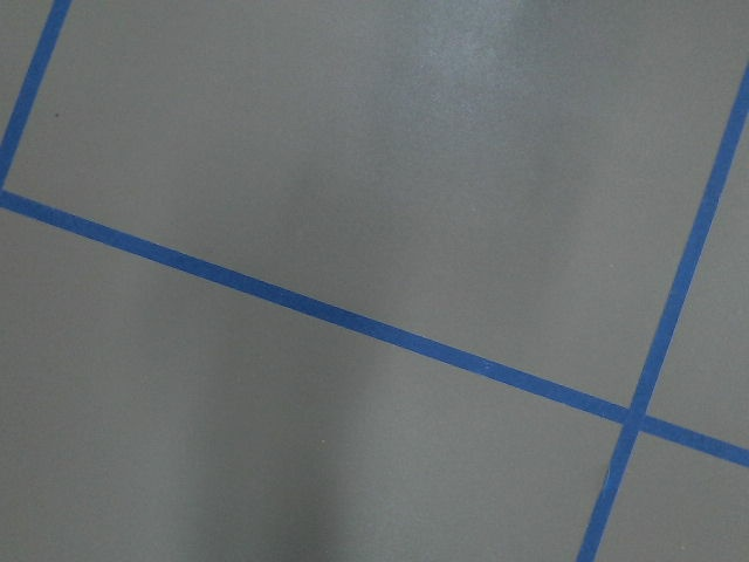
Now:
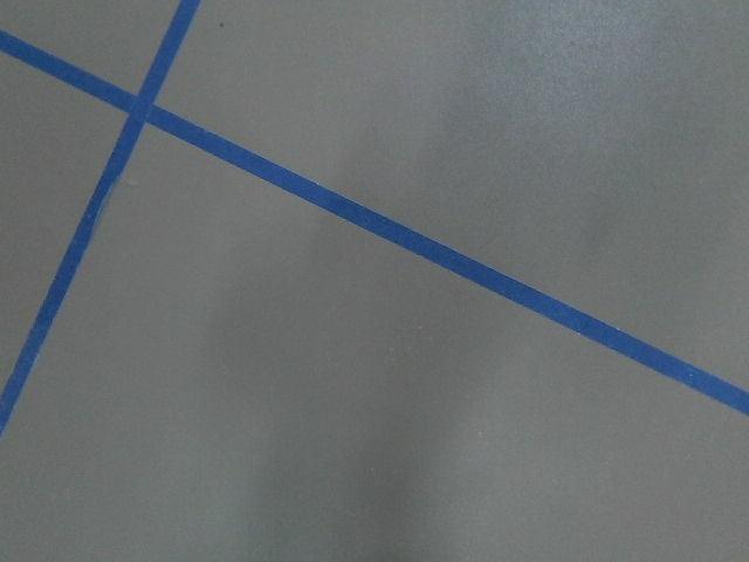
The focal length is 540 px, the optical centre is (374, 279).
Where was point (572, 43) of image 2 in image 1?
[359, 106]
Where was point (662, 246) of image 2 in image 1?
[453, 264]
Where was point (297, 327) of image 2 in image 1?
[154, 372]
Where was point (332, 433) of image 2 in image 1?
[196, 463]
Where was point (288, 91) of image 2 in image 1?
[123, 167]
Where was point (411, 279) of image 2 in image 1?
[249, 317]
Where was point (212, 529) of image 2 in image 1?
out of view
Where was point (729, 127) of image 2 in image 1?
[492, 162]
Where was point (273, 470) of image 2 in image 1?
[146, 504]
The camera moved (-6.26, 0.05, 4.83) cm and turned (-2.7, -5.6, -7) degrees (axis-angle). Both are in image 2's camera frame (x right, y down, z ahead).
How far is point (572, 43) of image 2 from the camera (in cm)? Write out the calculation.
In image 1: (359, 106)
Lens distortion: small
Without the rotation = (359, 106) rotated by (2.7, 5.6, 7) degrees = (435, 79)
Shift in x = 435 − 572 = -137 px
Pixels from centre = 435 − 374 = 61 px
Depth = (focal length × move right − pixels from centre × move ahead) / shift = (540 × (-6.26) − 61 × 4.83) / (-137) = (-3380.4 − 294.63) / (-137) = -3675.03 / (-137) = 26.8 cm
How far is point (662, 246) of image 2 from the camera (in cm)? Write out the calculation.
In image 1: (453, 264)
Lens distortion: small
Without the rotation = (453, 264) rotated by (2.7, 5.6, 7) degrees = (511, 251)
Shift in x = 511 − 662 = -151 px
Pixels from centre = 511 − 374 = 137 px
Depth = (focal length × move right − pixels from centre × move ahead) / shift = (540 × (-6.26) − 137 × 4.83) / (-151) = (-3380.4 − 661.71) / (-151) = -4042.11 / (-151) = 26.8 cm
